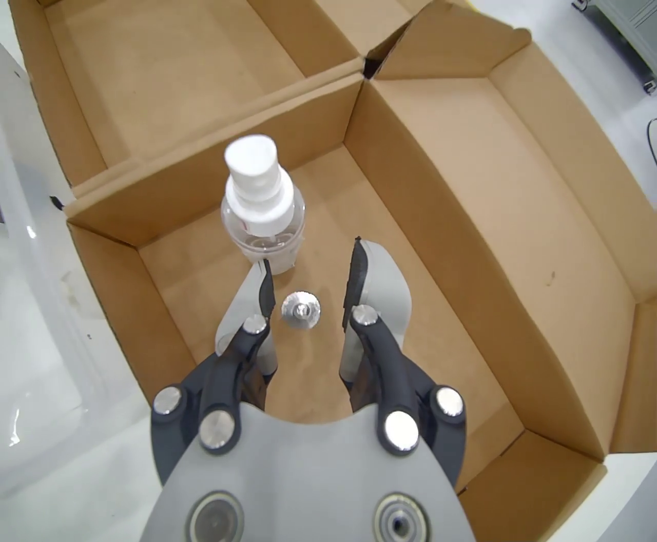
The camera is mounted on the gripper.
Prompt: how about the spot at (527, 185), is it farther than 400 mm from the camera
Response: No.

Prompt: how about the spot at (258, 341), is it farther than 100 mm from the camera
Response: No.

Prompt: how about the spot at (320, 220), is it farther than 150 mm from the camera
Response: Yes.

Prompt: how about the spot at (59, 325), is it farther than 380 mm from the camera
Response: No.

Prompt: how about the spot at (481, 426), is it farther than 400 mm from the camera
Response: No.

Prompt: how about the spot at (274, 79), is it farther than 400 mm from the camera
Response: No.

